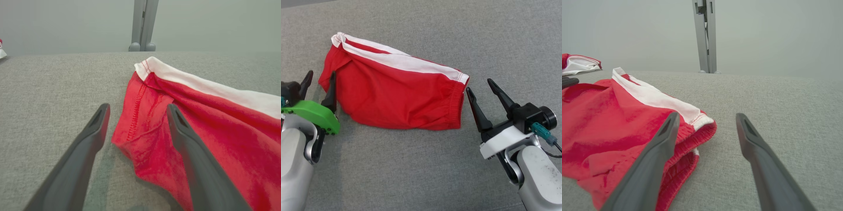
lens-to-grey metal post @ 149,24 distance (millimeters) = 490
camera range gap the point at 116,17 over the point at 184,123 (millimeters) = 354
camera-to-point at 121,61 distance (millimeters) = 229
